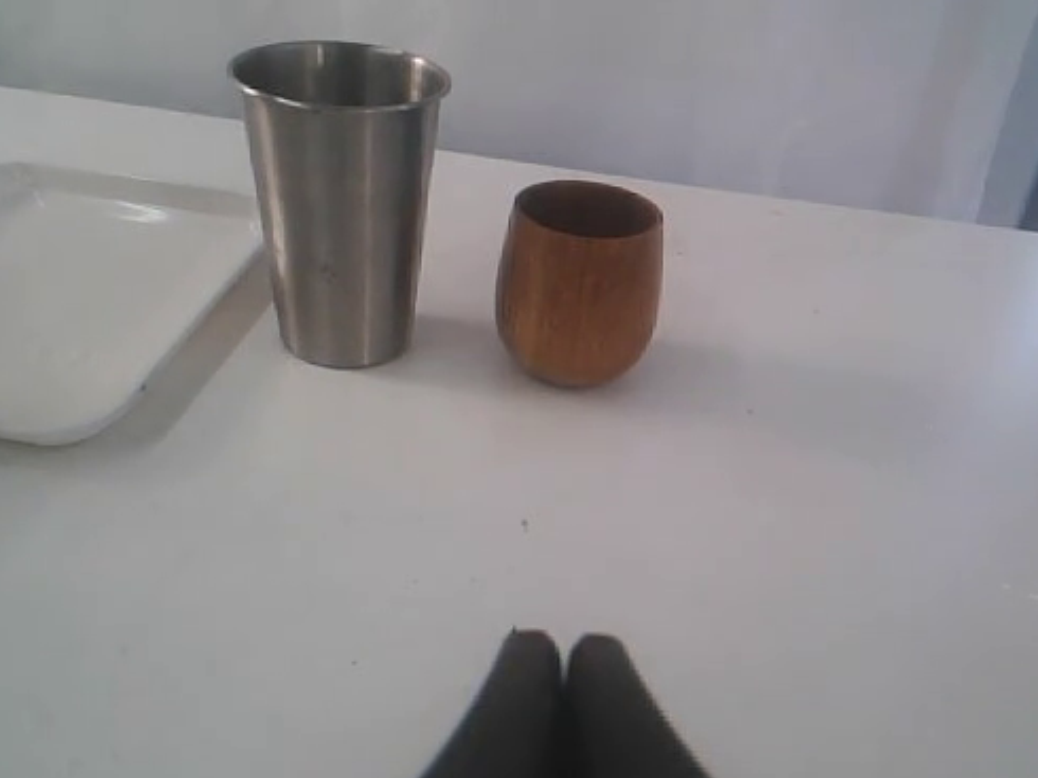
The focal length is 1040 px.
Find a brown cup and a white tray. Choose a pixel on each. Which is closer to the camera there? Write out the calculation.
Brown cup: pixel (581, 272), depth ≈ 44.7 cm
White tray: pixel (39, 289), depth ≈ 52.1 cm
Compare the depths: 44.7 < 52.1
Closer to the camera: brown cup
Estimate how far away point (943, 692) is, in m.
0.355
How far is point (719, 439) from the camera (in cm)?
47.1
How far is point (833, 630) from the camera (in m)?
0.374
